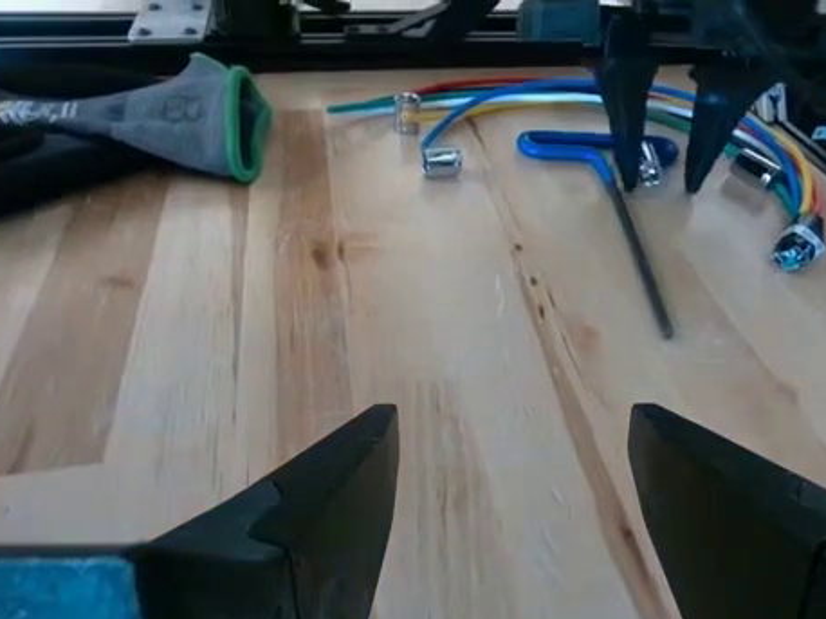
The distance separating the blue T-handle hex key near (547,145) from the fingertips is 299 millimeters.
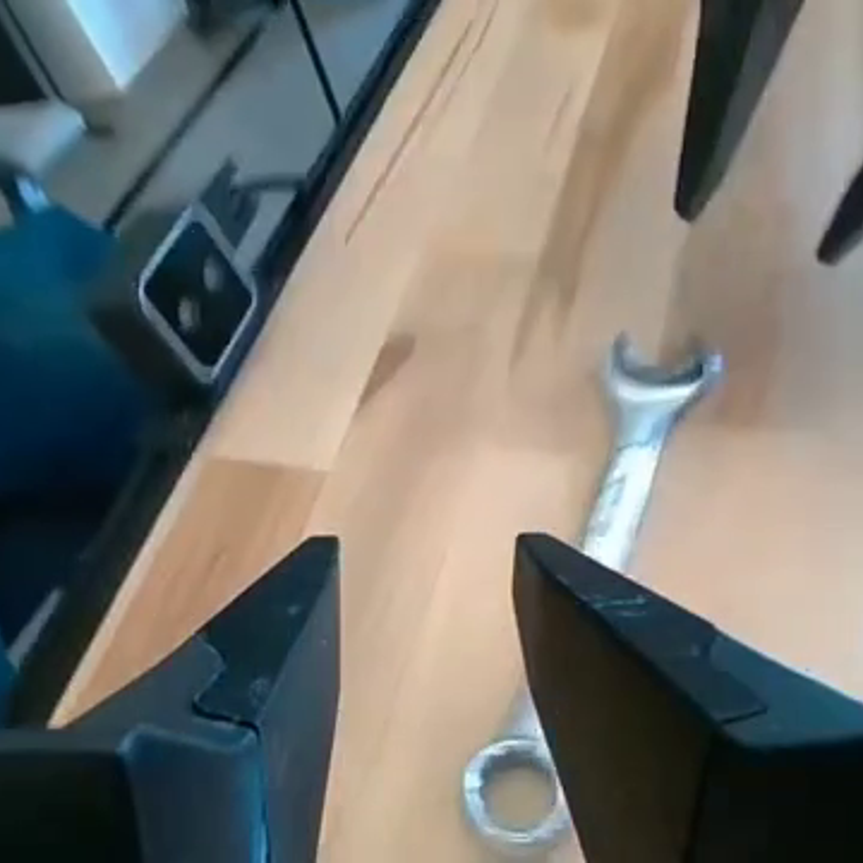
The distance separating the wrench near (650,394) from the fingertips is 124 millimeters.
